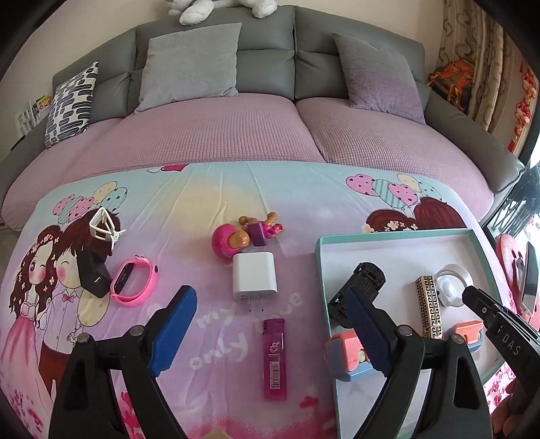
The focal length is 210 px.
Which is further off, the surface at x=151, y=181 or the surface at x=287, y=158? Reply in plain English.
I'd go with the surface at x=287, y=158.
I'd like to know the distance between the surface at x=239, y=333 and the surface at x=419, y=258. Reply in plain English.
Looks like 0.243 meters.
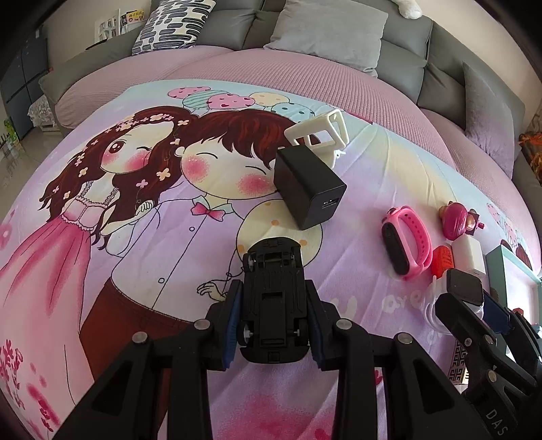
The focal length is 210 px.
Which is further off, the surface at x=279, y=223 or the surface at x=416, y=183? Reply in plain English.
I'd go with the surface at x=416, y=183.
I'd like to know the distance between the surface at x=294, y=231 and the surface at x=369, y=292. Reply in plain English.
Looks like 0.072 meters.
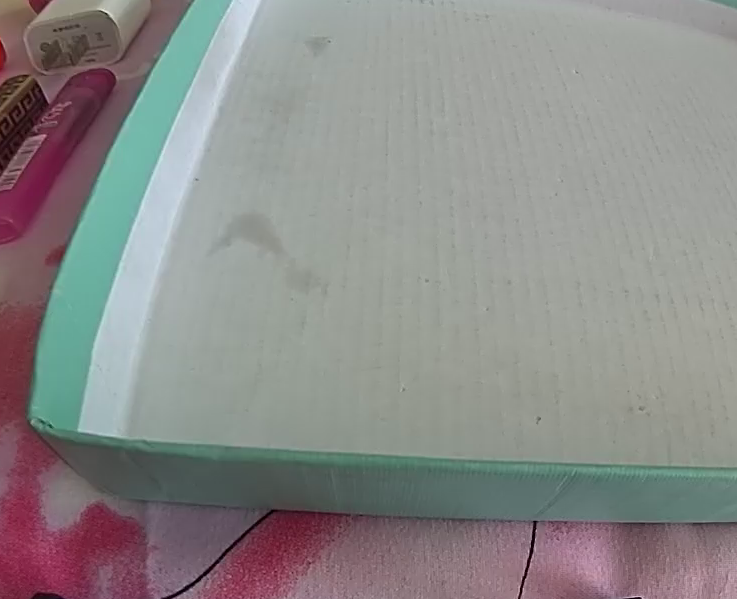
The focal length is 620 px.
Which is further off, the surface at x=594, y=192 or the surface at x=94, y=102? Reply in plain English.
I'd go with the surface at x=94, y=102.
I'd like to know the distance between the surface at x=664, y=144 and the surface at x=18, y=332. Reply in plain English.
Looks like 0.195 meters.
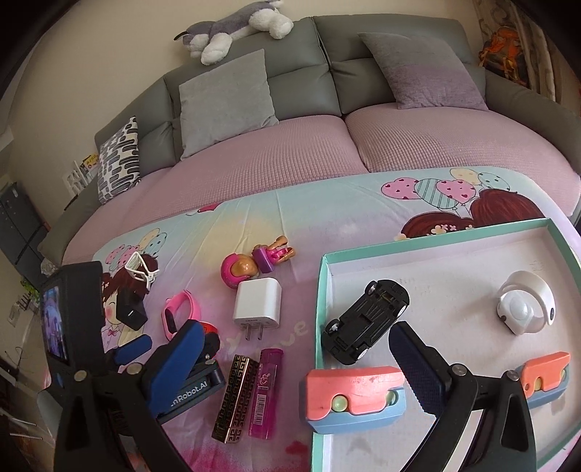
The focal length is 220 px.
Which is further off, the surface at x=403, y=415 or the surface at x=328, y=269? Reply in plain English.
I'd go with the surface at x=328, y=269.
I'd like to know the distance between the surface at x=106, y=203 and the surface at x=358, y=259. Reply in plain English.
Looks like 1.329 meters.
